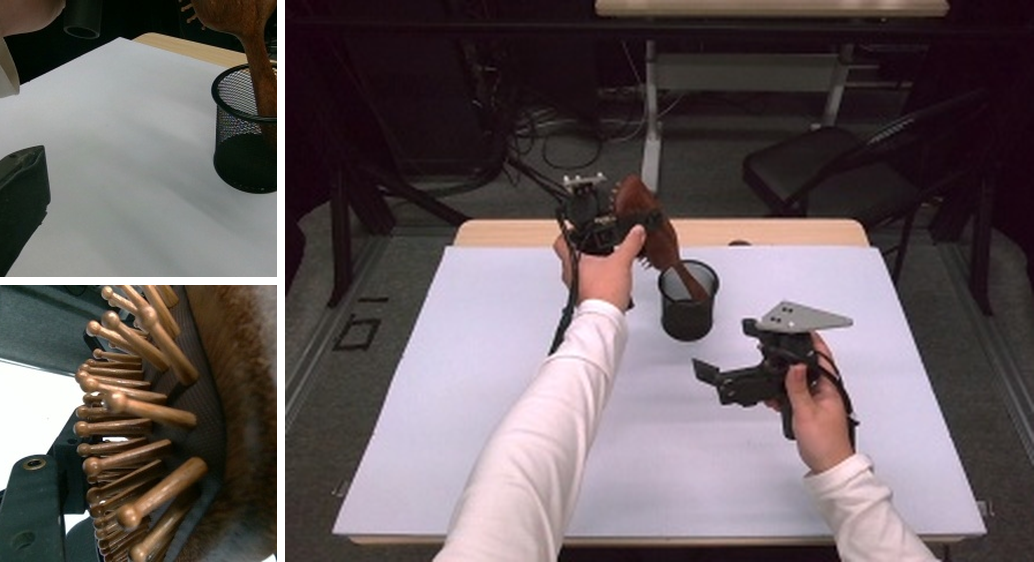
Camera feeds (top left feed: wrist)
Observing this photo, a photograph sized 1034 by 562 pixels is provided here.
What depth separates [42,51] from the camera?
30.31 inches

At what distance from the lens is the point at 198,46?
555 mm

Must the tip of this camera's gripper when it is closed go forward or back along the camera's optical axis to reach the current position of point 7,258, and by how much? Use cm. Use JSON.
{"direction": "back", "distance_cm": 4.8}

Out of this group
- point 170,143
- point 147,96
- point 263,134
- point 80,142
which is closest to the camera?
point 263,134

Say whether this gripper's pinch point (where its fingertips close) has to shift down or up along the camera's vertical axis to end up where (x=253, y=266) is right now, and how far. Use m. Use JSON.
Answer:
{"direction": "down", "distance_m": 0.097}

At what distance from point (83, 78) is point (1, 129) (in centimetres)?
17.2

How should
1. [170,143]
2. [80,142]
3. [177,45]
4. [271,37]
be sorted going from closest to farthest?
[170,143] < [80,142] < [177,45] < [271,37]

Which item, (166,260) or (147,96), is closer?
(166,260)

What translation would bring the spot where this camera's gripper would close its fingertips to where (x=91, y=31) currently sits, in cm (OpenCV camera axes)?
(-4.4, -7.8, 5.7)

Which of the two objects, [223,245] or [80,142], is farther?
[80,142]

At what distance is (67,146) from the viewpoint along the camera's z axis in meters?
0.35

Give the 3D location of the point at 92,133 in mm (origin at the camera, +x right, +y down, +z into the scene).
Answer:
(-65, -7, 361)

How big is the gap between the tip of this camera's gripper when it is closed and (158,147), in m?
0.21

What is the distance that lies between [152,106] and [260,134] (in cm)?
20.7

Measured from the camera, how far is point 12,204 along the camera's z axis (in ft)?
0.21

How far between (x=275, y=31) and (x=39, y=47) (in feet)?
5.45

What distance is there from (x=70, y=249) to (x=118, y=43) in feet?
1.59

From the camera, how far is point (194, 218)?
0.782 feet

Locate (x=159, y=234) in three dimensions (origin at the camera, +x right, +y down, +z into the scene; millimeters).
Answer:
(20, 90, 233)

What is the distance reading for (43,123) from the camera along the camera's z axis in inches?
15.84

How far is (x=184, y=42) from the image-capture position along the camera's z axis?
0.58m

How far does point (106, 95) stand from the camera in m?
0.43

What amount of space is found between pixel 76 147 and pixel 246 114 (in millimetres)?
230

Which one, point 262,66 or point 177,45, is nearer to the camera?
point 262,66

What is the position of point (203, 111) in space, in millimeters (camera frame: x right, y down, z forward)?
(93, -39, 354)

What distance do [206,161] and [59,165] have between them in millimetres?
183

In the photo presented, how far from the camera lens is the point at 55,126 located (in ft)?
1.28
